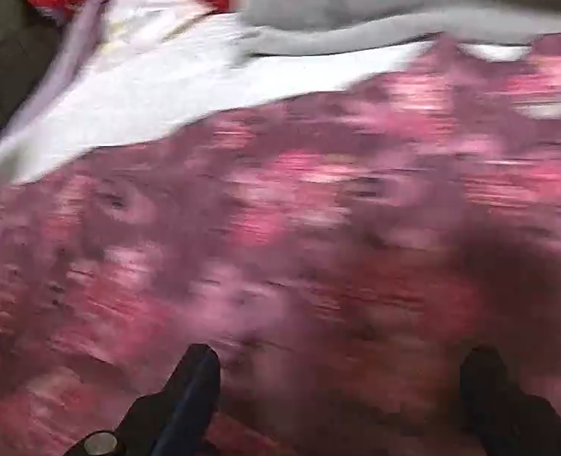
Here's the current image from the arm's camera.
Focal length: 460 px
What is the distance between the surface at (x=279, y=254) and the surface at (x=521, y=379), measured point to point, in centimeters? 9.9 cm
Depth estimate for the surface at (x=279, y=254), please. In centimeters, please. 17.6 cm
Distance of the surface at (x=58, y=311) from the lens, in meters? 0.207 m
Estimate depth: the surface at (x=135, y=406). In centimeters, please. 9.0 cm
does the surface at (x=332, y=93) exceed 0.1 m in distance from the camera Yes
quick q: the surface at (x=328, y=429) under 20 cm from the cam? Yes
